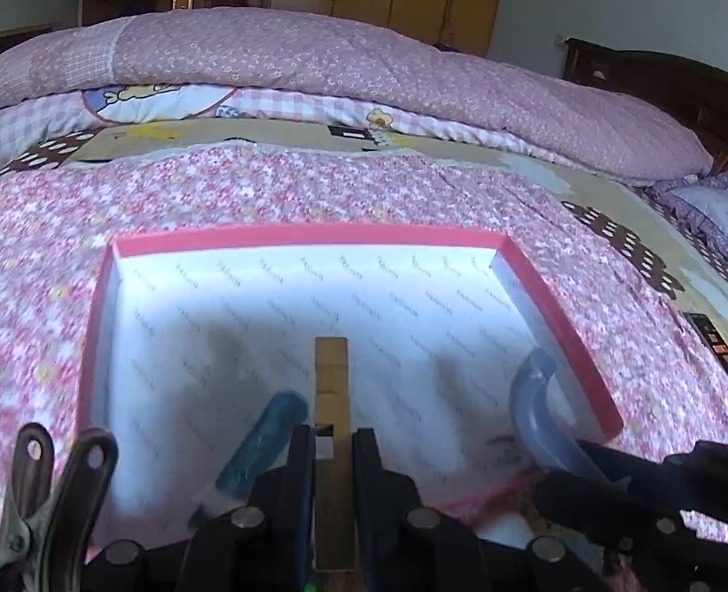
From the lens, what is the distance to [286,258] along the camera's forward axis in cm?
25.7

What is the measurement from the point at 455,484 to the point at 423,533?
128 mm

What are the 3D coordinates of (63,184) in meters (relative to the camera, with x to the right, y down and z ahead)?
(-0.304, -0.124, 0.324)

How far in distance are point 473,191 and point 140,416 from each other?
17.54 inches

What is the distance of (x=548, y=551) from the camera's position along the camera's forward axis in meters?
0.063

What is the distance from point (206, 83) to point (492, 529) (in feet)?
2.328

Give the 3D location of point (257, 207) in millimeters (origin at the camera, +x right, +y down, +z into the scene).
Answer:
(-94, -80, 349)

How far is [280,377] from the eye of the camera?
0.203 metres

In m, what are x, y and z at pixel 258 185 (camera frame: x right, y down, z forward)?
(-0.098, -0.106, 0.367)

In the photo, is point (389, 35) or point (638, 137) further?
point (638, 137)

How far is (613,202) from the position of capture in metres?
0.762

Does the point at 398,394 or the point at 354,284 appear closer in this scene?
the point at 398,394

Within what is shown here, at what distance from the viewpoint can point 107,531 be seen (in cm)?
12.4

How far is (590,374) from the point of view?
228mm

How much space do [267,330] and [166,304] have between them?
0.203ft

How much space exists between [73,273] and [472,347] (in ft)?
0.872

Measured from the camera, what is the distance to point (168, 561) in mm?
61

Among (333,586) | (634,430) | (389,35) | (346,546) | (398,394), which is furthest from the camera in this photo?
(389,35)

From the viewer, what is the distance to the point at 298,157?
0.429m

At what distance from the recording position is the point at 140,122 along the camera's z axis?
0.570 meters

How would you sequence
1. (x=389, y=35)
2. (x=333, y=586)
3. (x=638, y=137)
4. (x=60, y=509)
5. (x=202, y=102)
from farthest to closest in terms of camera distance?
(x=638, y=137), (x=389, y=35), (x=202, y=102), (x=333, y=586), (x=60, y=509)

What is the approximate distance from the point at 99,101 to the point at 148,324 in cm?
57.5

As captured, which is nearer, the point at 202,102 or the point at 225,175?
the point at 225,175
